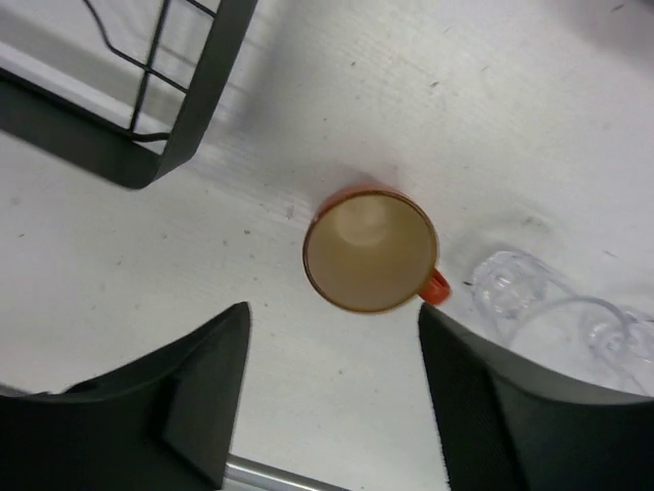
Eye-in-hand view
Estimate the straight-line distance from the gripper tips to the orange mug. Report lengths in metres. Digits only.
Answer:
0.095
